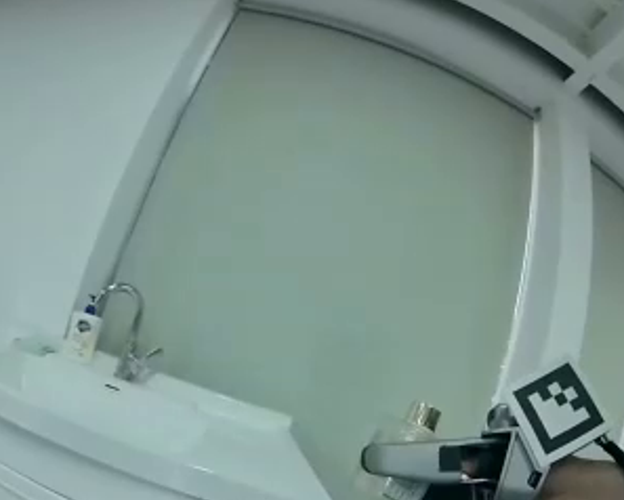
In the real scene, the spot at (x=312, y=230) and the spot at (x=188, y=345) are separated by 61.3 cm, point to point.
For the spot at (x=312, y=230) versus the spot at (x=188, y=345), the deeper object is the spot at (x=312, y=230).
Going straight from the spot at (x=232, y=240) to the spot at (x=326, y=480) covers 92.9 cm.
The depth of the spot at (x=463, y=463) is 19.5 cm.
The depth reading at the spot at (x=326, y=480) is 92.3 cm.
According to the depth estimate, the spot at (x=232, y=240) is 114.2 cm from the camera.
